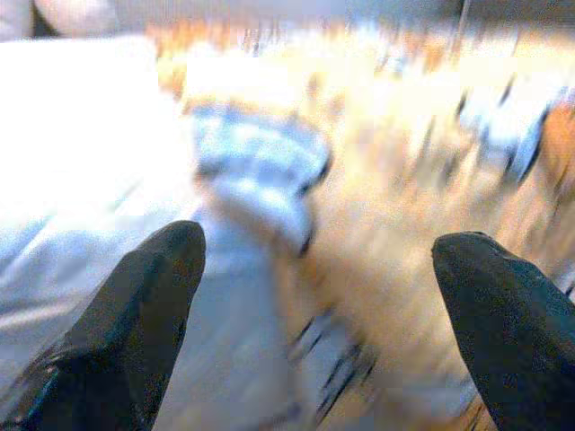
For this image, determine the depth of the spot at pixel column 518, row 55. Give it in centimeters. 46.4 cm
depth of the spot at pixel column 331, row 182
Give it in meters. 0.291 m
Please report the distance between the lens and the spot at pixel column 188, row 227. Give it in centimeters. 9.7 cm
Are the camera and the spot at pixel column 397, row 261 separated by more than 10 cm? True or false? true
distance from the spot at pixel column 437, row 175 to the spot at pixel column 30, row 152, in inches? 13.1 in
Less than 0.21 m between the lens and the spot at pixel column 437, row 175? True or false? false
